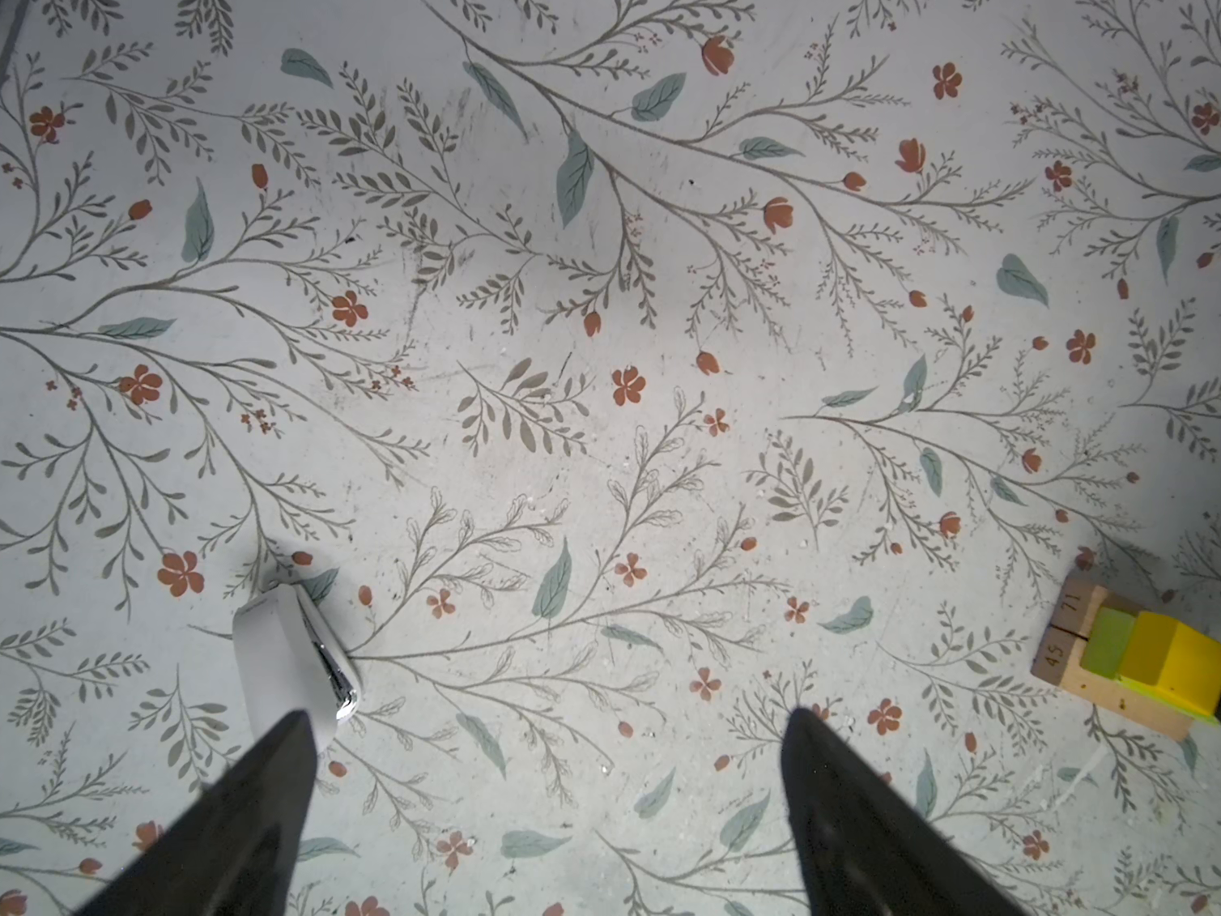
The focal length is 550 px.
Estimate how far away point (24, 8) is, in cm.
22.5
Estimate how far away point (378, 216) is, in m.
0.240
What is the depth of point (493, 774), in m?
0.247
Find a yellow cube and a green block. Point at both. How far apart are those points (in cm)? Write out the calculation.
Yellow cube: at (1175, 664), depth ≈ 23.3 cm
Green block: at (1116, 624), depth ≈ 25.4 cm
Difference across the image ≈ 1.0 cm
Depth difference = 25.4 − 23.3 = 2.1 cm
Straight-line distance = √(difference across the image² + depth difference²) = √(1.0² + 2.1²) = 2.3 cm
